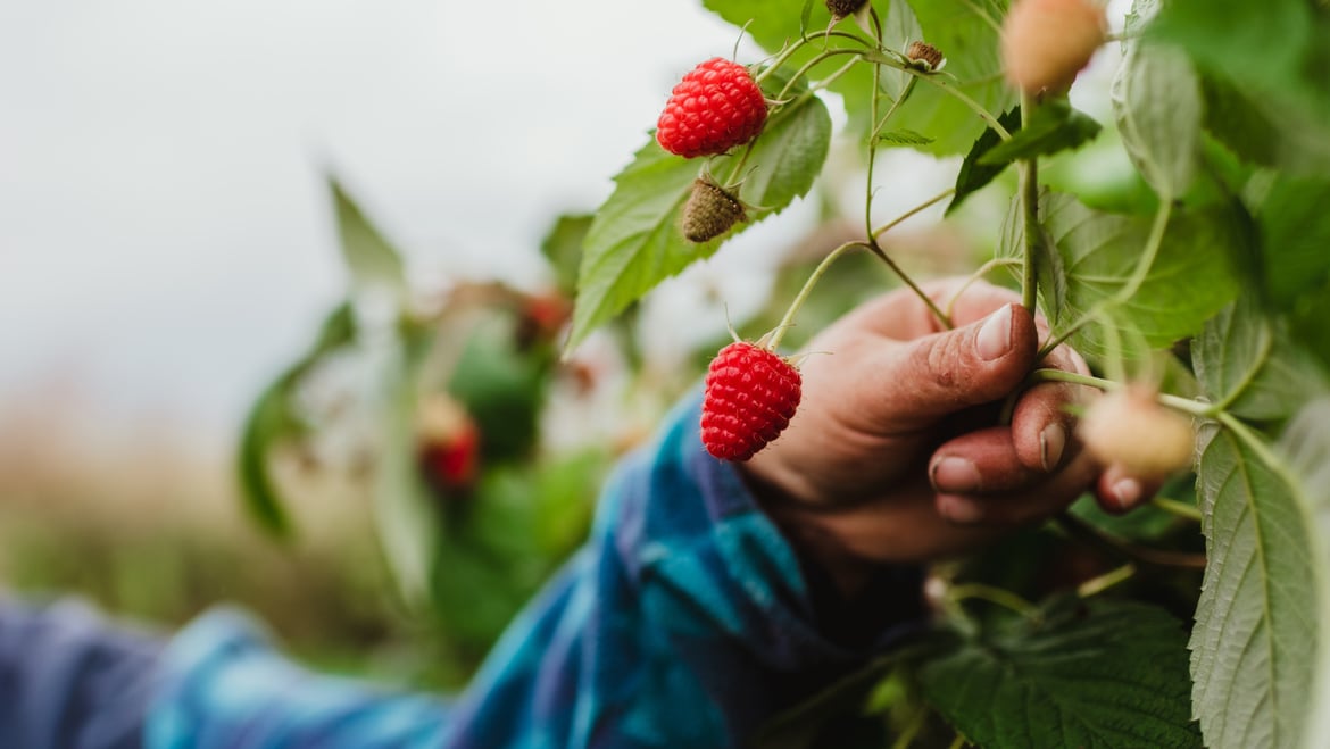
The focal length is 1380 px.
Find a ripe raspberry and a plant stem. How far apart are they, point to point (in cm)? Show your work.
Ripe raspberry: pixel (748, 400), depth: about 26.4 cm
Plant stem: pixel (1028, 211), depth: about 25.2 cm
Difference across the image: about 6.1 cm
Depth difference = 26.4 - 25.2 = 1.2 cm
Distance = sqrt(difference across the image^2 + depth difference^2) = sqrt(6.1^2 + 1.2^2) = 6.2 cm
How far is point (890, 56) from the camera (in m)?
0.26
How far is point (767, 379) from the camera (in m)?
0.27
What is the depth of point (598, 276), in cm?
30.4
